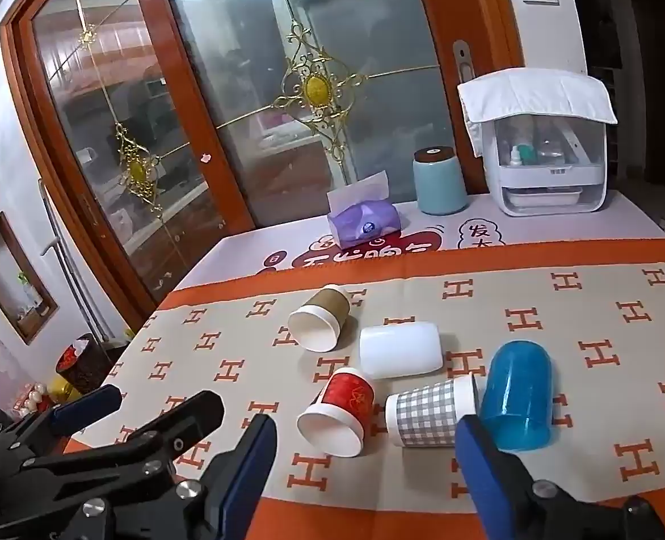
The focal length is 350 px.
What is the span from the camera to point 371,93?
767 mm

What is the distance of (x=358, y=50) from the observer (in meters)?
0.711

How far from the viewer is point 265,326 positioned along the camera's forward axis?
579mm

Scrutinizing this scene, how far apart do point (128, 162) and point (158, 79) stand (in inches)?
11.96

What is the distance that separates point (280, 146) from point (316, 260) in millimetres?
379

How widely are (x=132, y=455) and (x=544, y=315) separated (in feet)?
1.548

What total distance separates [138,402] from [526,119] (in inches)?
34.53

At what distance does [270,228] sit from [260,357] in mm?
530

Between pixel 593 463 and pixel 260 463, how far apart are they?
0.319 meters

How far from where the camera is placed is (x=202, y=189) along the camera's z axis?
3.593ft

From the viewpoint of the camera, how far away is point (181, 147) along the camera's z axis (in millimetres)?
998

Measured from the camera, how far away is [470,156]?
0.762m

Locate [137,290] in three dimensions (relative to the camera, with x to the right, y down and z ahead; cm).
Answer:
(-86.2, 5.5, 135.8)

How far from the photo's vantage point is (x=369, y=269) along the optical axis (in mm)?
625

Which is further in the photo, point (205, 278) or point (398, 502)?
point (205, 278)

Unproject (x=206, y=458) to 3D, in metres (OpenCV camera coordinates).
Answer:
(-0.168, 0.232, 0.375)

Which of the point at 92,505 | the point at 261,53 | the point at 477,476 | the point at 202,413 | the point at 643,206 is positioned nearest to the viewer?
the point at 92,505

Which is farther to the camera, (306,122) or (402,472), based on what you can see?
(306,122)

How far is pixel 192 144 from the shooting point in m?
0.901

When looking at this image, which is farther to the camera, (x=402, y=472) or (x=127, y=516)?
(x=402, y=472)

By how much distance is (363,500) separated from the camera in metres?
0.279

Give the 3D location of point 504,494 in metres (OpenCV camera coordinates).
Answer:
(0.044, 0.057, 0.068)

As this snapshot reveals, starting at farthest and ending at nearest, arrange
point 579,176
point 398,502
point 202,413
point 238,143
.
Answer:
point 238,143 → point 579,176 → point 398,502 → point 202,413
